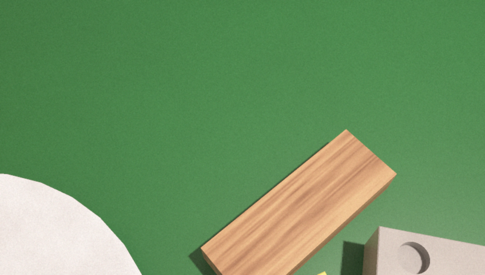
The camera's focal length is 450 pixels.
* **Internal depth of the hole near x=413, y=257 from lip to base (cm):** 0.6
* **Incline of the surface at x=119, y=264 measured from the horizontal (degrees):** 15
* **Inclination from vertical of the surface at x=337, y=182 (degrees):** 90
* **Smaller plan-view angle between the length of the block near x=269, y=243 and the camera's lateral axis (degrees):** 40
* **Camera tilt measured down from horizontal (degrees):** 60
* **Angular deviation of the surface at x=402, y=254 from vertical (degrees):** 90
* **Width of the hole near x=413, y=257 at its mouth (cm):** 1.6
